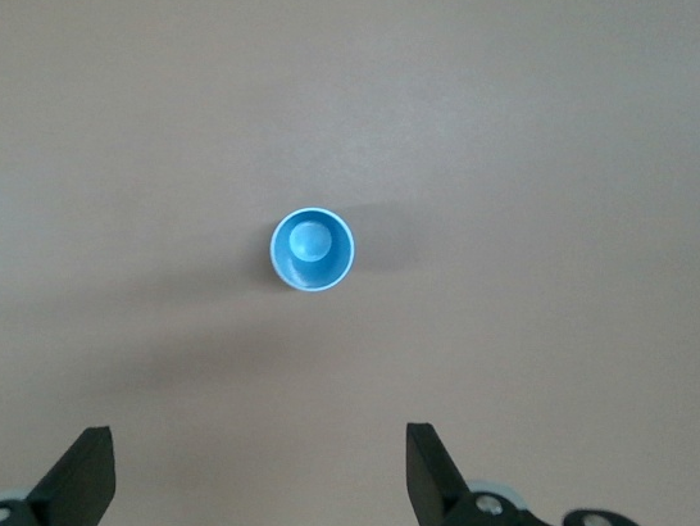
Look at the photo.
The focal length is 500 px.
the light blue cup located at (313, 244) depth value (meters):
0.566
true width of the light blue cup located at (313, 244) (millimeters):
90
